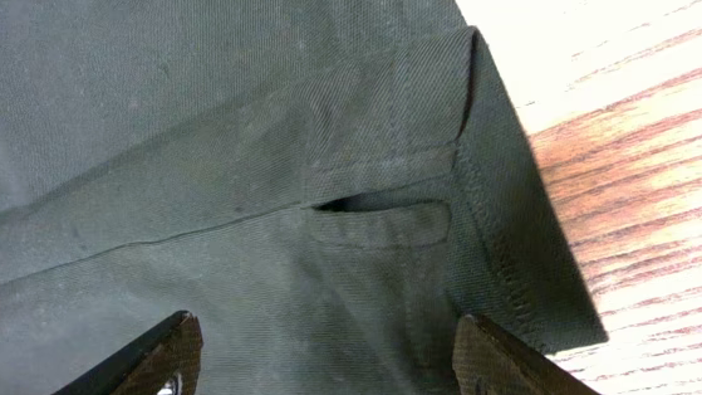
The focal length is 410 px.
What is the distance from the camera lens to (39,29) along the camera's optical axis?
0.16 meters

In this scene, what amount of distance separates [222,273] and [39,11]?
0.14 metres

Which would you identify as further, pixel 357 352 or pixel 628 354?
pixel 357 352

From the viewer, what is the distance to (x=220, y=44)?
0.14 m

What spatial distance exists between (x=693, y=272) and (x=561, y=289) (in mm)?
31

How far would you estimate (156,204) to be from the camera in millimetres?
160

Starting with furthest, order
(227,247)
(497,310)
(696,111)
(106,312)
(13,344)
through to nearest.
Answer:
1. (13,344)
2. (106,312)
3. (227,247)
4. (497,310)
5. (696,111)

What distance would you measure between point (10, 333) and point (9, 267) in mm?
38

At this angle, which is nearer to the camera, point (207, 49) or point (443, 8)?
point (443, 8)

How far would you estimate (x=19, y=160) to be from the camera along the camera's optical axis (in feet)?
0.59

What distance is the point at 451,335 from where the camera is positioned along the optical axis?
13.3cm

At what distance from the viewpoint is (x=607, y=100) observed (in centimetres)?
10.9

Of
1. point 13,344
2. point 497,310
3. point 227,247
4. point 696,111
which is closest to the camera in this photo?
point 696,111

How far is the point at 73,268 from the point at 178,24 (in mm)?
123

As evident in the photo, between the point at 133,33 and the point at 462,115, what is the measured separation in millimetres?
126

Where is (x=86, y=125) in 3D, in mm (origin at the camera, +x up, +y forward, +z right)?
(31, 165, -113)

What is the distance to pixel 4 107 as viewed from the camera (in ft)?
0.59

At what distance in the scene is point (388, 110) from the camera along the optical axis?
4.98 inches

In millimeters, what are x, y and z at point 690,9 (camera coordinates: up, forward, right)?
(45, 101, 81)

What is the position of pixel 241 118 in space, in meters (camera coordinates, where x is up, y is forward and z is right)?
(0.028, 0.142, -0.039)

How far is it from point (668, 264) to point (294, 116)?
115 millimetres

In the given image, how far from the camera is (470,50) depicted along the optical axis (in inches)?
4.59
